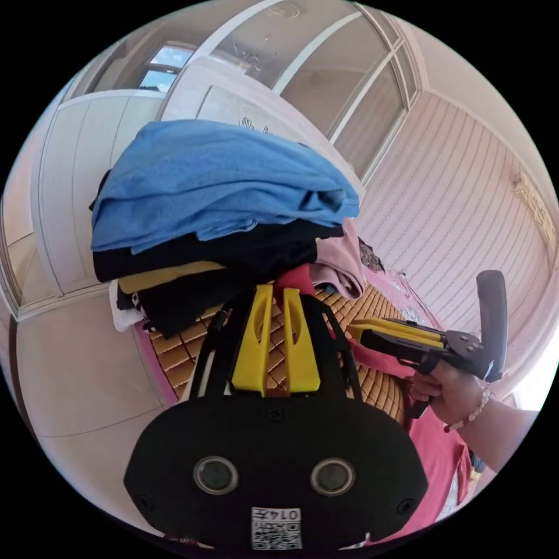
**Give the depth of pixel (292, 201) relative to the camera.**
13.6 cm, roughly.

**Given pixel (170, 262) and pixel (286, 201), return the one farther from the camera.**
The farther one is pixel (170, 262).

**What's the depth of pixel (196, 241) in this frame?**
Roughly 15.5 cm.

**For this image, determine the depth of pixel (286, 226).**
Depth: 18.6 cm.

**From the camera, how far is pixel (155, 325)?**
Looks like 19.3 cm.

